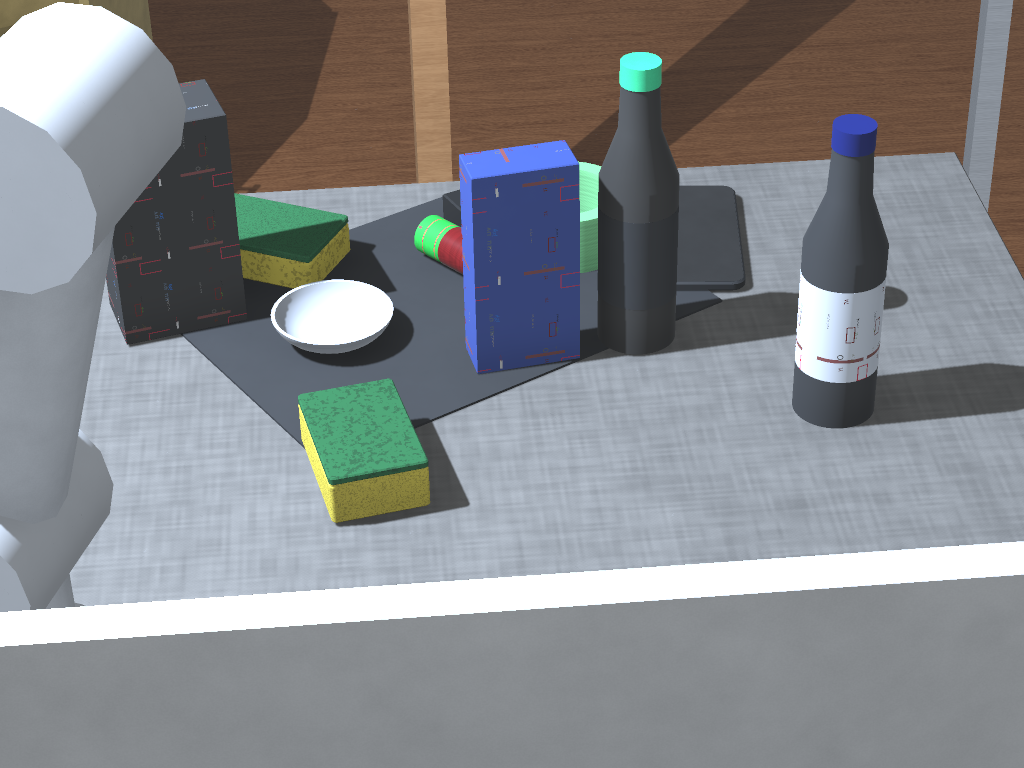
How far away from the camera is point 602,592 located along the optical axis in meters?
0.824

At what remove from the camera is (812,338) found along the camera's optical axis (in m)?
1.535

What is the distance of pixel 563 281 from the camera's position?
5.262 ft

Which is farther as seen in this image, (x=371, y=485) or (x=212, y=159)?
(x=212, y=159)

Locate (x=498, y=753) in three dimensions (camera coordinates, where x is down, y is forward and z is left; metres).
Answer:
(0.146, 0.857, 0.005)

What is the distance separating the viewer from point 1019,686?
2.826 ft

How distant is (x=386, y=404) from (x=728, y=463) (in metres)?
0.246

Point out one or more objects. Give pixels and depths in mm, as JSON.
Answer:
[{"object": "bowl", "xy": [332, 315], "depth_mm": 1696}, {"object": "bottle", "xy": [638, 219], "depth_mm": 1583}]

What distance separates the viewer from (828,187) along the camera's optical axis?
148.7 cm

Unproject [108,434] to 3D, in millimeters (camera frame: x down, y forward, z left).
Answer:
(37, 1579, 294)

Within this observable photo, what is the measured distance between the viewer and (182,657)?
81.5 centimetres

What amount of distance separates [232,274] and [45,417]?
1.709ft

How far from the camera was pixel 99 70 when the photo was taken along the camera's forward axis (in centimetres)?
107.0

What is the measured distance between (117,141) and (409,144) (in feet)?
8.879

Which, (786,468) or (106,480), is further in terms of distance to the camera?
(786,468)

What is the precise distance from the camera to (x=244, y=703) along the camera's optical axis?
831 mm

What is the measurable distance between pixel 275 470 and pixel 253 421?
65mm

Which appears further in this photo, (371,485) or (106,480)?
(371,485)
